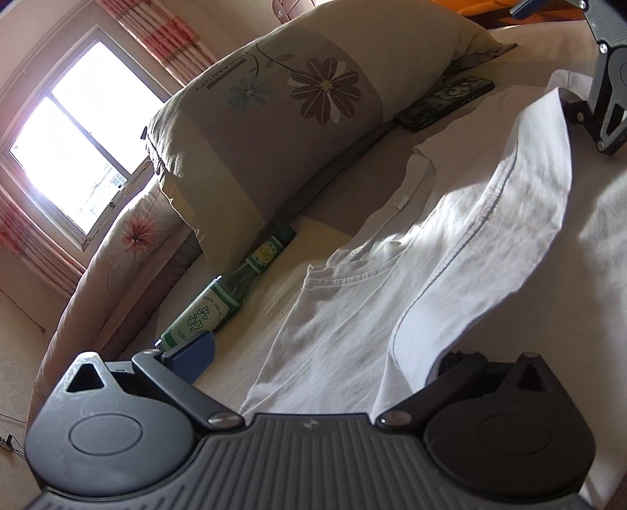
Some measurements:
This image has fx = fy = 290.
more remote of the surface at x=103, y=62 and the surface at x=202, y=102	surface at x=103, y=62
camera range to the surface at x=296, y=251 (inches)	13.6
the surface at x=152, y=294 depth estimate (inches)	23.9
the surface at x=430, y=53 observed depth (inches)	13.8
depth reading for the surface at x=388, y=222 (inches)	10.2
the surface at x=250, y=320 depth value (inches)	12.6
